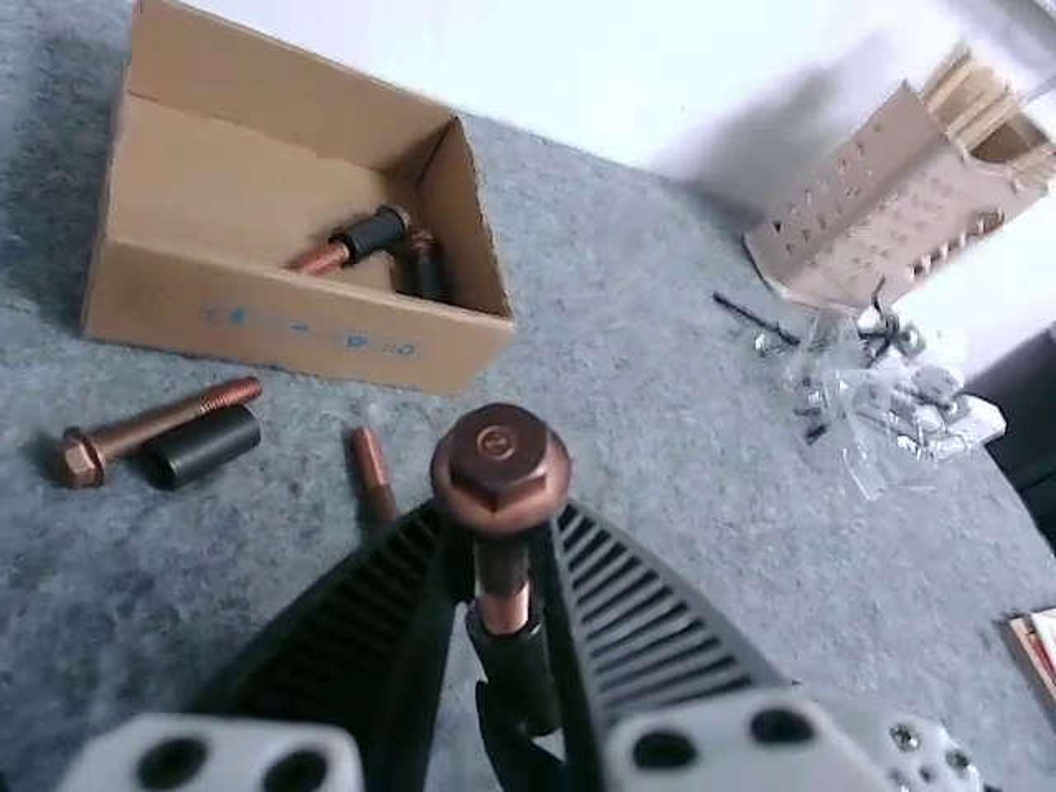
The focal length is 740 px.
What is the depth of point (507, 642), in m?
0.15
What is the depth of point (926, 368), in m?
0.58
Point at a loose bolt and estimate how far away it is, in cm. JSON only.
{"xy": [159, 424], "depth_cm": 24.7}
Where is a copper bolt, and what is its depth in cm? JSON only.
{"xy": [500, 466], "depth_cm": 11.1}
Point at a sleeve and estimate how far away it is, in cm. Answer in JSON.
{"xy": [202, 447], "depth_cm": 24.6}
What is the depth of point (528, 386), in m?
0.37
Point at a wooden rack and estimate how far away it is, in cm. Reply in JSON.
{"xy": [900, 188], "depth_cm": 50.8}
